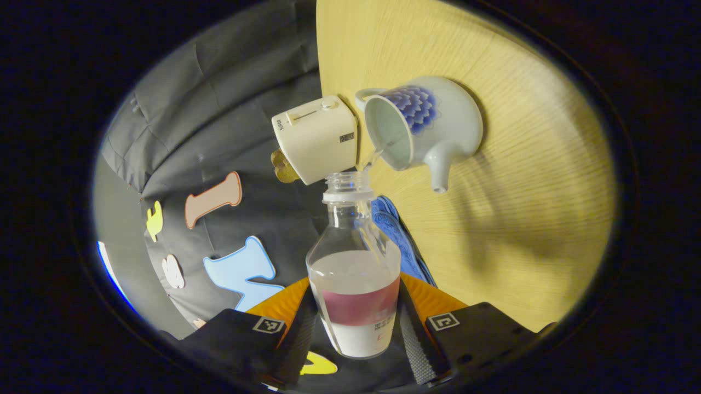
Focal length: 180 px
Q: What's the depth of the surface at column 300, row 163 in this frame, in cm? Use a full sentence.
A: The range from the camera to the surface at column 300, row 163 is 35.3 cm.
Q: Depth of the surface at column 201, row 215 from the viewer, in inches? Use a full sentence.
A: From where the picture was taken, the surface at column 201, row 215 is about 19.4 in away.
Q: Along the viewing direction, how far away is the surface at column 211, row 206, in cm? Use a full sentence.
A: In this image, the depth of the surface at column 211, row 206 is roughly 50.3 cm.
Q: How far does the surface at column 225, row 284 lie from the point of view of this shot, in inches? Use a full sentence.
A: The depth of the surface at column 225, row 284 is 17.5 in.
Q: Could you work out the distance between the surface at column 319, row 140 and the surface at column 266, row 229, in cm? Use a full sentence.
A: The distance from the surface at column 319, row 140 to the surface at column 266, row 229 is 34.3 cm.
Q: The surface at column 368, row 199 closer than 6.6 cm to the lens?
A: No
